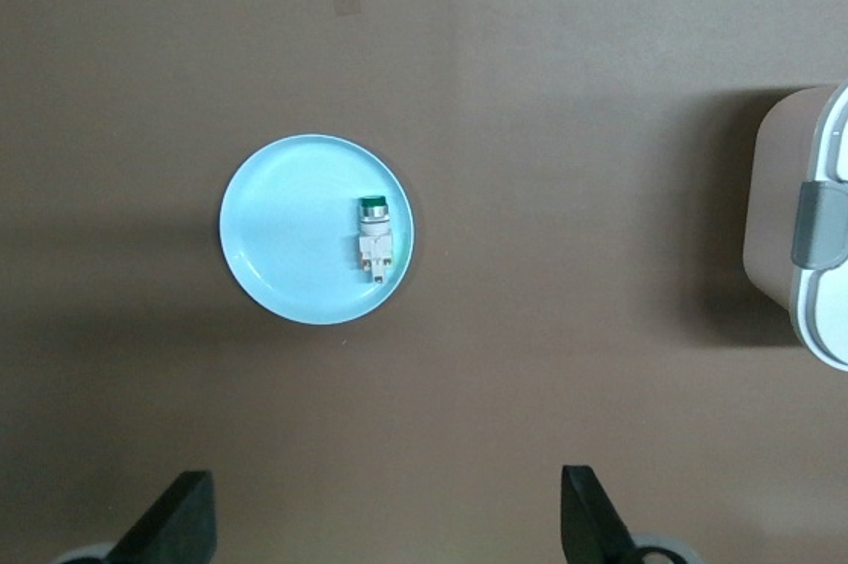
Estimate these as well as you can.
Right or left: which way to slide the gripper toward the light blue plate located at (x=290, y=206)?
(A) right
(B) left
B
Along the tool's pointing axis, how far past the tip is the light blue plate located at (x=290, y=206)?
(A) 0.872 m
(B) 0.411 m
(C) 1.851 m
B
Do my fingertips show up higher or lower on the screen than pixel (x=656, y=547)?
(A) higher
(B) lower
A
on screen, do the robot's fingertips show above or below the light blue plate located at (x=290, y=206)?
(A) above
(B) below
B
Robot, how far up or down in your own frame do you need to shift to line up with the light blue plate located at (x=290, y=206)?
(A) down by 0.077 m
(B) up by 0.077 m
B
